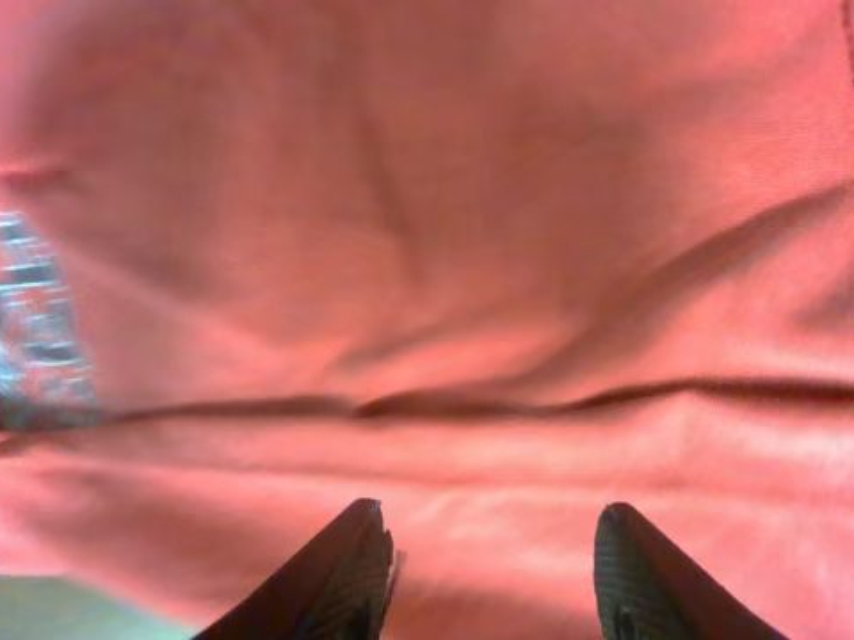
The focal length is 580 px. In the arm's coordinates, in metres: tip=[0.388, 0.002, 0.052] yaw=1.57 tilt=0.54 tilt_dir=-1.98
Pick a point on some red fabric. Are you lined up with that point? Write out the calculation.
Red fabric: pixel (563, 256)
Where the gripper would land: (604, 411)
Offset right in the picture: about -0.012 m
Offset up in the picture: about 0.038 m
Picture right, in the arm's axes = (cos(yaw), sin(yaw)) = (cos(1.57), sin(1.57)) = (0.001, 1.000)
Picture up, in the arm's axes = (-sin(yaw), cos(yaw)) = (-1.000, 0.001)
Move = offset right * picture right + offset up * picture up = -0.012 * (0.001, 1.000) + 0.038 * (-1.000, 0.001) = (-0.038, -0.012) m
Target = tip + move = (0.388, 0.002) + (-0.038, -0.012) = (0.350, -0.010) m
Distance to move = sqrt((-0.038)^2 + (-0.012)^2) = 0.040 m
Lined up (within 0.02 m)? 0.040 >= 0.02, so no
